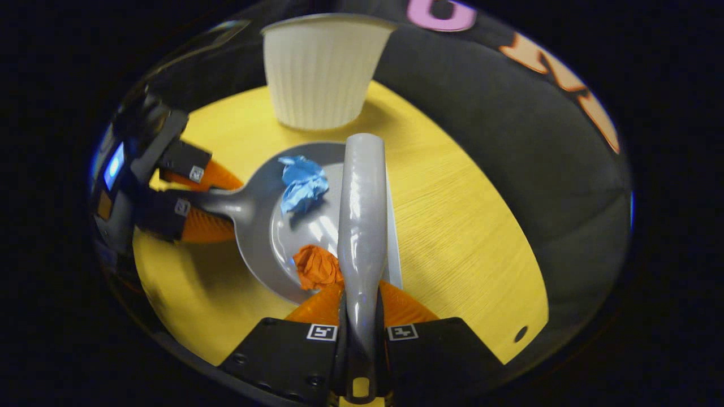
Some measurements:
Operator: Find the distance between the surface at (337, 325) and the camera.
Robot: 7.9 centimeters
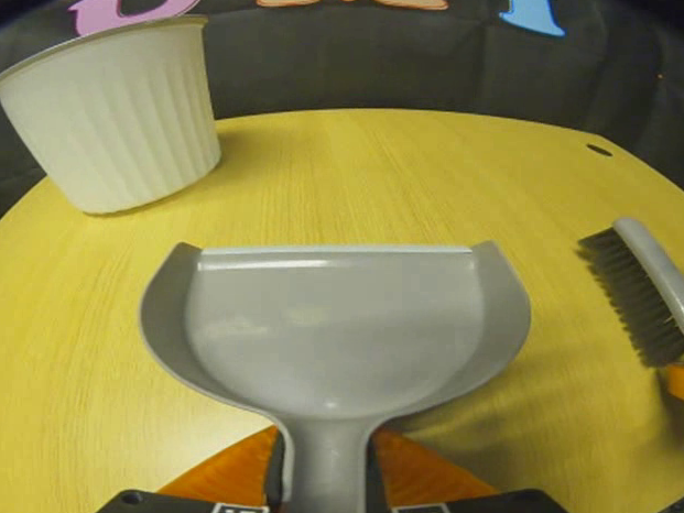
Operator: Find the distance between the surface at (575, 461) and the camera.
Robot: 11.8 centimeters
